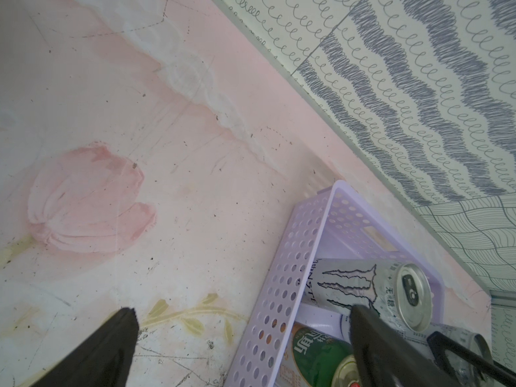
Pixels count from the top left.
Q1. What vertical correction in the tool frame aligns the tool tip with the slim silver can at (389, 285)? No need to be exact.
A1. down: 0.07 m

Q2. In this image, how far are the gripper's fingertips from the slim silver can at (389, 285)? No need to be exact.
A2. 0.16 m

